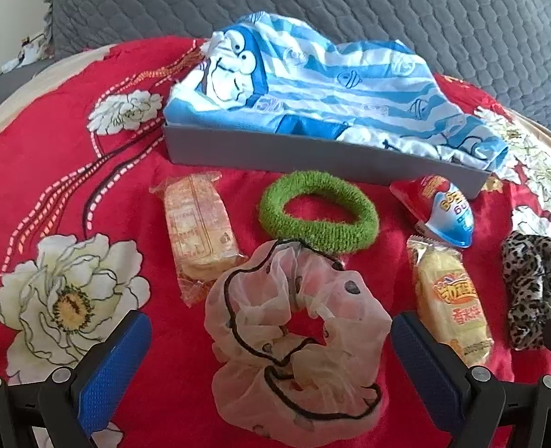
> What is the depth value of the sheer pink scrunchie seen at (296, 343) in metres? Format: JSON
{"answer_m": 0.121}
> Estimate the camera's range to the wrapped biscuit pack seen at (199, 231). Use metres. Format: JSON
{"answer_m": 0.167}
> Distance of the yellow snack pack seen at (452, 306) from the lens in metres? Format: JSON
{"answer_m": 0.137}
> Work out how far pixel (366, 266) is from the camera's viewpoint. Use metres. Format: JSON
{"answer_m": 0.181}
